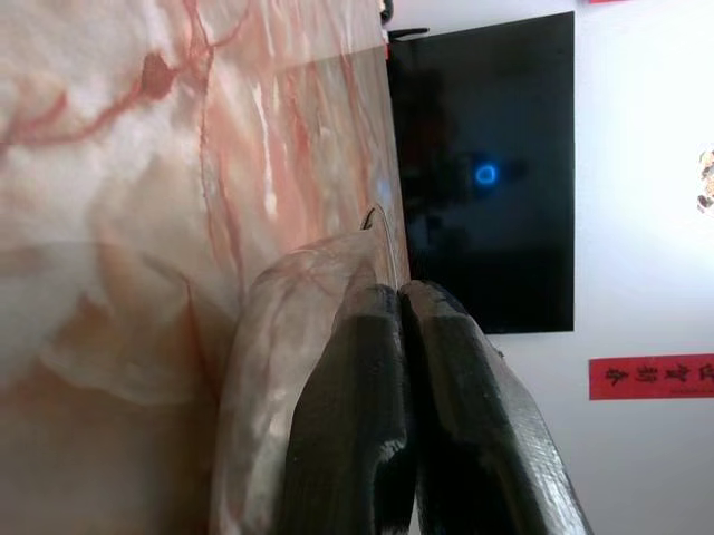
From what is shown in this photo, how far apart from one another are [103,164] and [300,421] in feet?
0.29

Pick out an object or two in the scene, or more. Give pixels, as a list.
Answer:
- bowl (278, 334)

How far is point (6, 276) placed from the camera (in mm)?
85

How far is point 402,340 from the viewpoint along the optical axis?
73 mm

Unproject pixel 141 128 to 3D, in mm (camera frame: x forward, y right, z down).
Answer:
(128, -62, -40)

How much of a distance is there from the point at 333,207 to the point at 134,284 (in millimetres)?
243

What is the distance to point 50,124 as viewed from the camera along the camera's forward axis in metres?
0.10

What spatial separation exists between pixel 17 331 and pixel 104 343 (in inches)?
0.79

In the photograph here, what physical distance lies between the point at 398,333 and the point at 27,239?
7.6 centimetres

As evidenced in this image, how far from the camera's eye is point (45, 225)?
9.3 cm

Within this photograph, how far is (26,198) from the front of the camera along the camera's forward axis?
9.0 centimetres

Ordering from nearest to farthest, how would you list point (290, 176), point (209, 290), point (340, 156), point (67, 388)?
point (67, 388), point (209, 290), point (290, 176), point (340, 156)

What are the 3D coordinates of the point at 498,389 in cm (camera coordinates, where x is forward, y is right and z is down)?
(6.2, 1.9, 1.6)

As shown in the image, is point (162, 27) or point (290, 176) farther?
point (290, 176)

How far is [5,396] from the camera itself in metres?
0.08

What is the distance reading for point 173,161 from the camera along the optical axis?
5.61 inches

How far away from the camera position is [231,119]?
0.19 metres

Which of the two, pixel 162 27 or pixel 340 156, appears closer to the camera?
pixel 162 27
